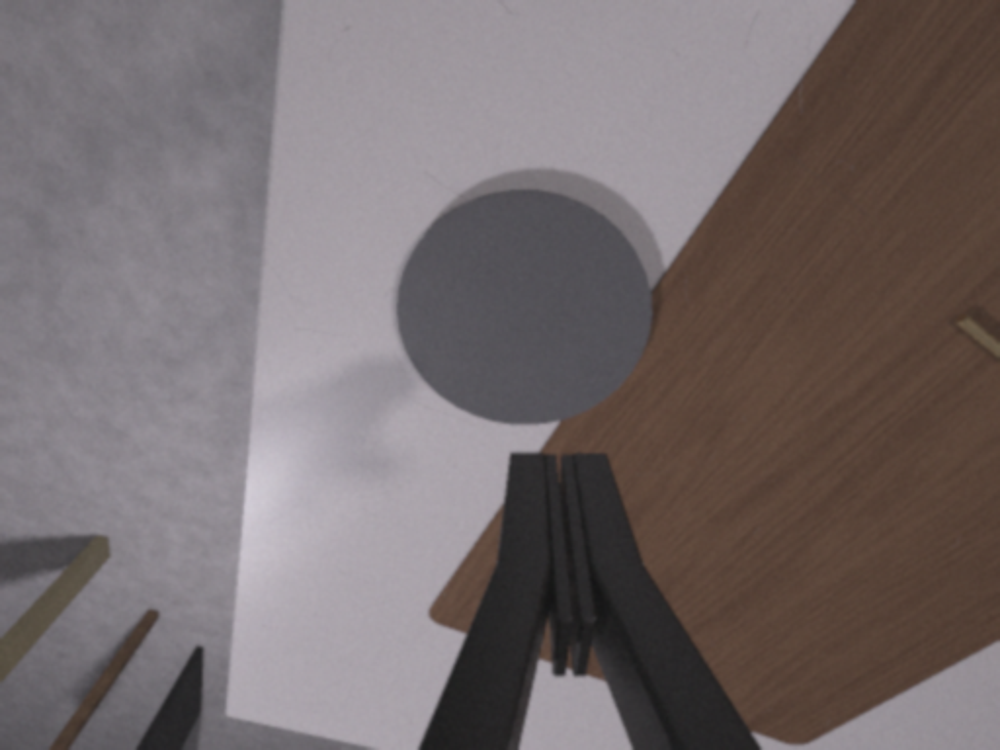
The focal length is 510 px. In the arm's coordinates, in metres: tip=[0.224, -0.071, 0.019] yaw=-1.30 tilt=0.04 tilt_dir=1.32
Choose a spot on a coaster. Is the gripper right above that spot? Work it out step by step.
Coaster: pixel (524, 307)
Spot straight below the gripper: (547, 297)
Error right in the image ≈ -0.008 m
Error up in the image ≈ -0.004 m
Image right, in the arm's axes = (cos(yaw), sin(yaw)) = (cos(-1.30), sin(-1.30)) = (0.267, -0.964)
Image up, in the arm's axes = (-sin(yaw), cos(yaw)) = (0.964, 0.267)
Move = error right × image right + error up × image up = -0.008 × (0.267, -0.964) + (-0.004) × (0.964, 0.267) = (-0.006, 0.007) m
New position = tip + move = (0.224, -0.071) + (-0.006, 0.007) = (0.218, -0.064) m
Distance to move = √((-0.006)² + 0.007²) = 0.009 m
Lined up (within 0.02 m)? 0.009 < 0.02, so yes
